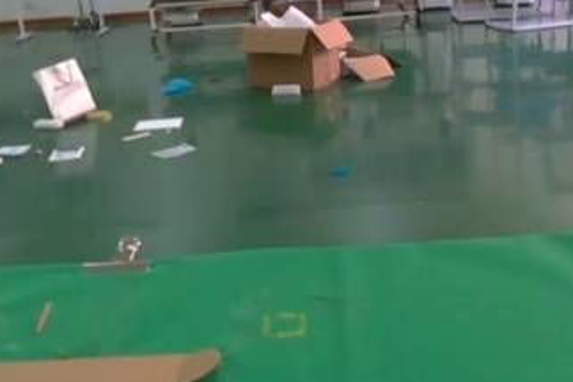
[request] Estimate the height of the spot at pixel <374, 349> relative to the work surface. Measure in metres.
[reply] 0.000 m
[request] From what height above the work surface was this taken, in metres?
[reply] 0.347 m
